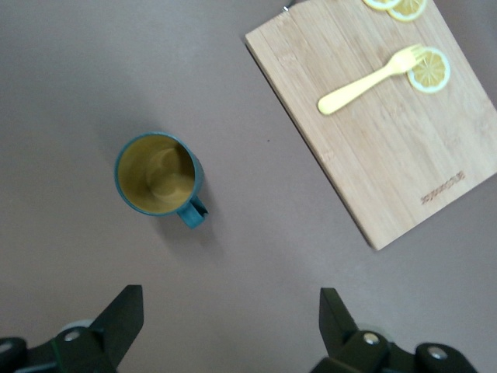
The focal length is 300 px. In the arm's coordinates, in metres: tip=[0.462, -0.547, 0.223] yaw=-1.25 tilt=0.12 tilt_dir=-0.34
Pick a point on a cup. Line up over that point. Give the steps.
Cup: pixel (158, 172)
Where the gripper would land: (231, 237)
Error right in the image ~ -0.092 m
Error up in the image ~ 0.087 m
Image right, in the arm's axes = (cos(yaw), sin(yaw)) = (cos(-1.25), sin(-1.25)) = (0.315, -0.949)
Image up, in the arm's axes = (-sin(yaw), cos(yaw)) = (0.949, 0.315)
Move = error right * image right + error up * image up = -0.092 * (0.315, -0.949) + 0.087 * (0.949, 0.315) = (0.054, 0.115) m
Goal = tip + move = (0.462, -0.547) + (0.054, 0.115) = (0.516, -0.432) m
Distance to move = sqrt(0.054**2 + 0.115**2) = 0.127 m
Lined up before the move (within 0.02 m)? 0.127 >= 0.02, so no
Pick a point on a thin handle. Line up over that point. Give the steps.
Thin handle: pixel (335, 100)
Where the gripper would land: (231, 237)
Error right in the image ~ 0.136 m
Error up in the image ~ 0.174 m
Image right, in the arm's axes = (cos(yaw), sin(yaw)) = (cos(-1.25), sin(-1.25)) = (0.315, -0.949)
Image up, in the arm's axes = (-sin(yaw), cos(yaw)) = (0.949, 0.315)
Move = error right * image right + error up * image up = 0.136 * (0.315, -0.949) + 0.174 * (0.949, 0.315) = (0.208, -0.074) m
Goal = tip + move = (0.462, -0.547) + (0.208, -0.074) = (0.670, -0.621) m
Distance to move = sqrt(0.208**2 + (-0.074)**2) = 0.221 m
Lined up before the move (within 0.02 m)? 0.221 >= 0.02, so no
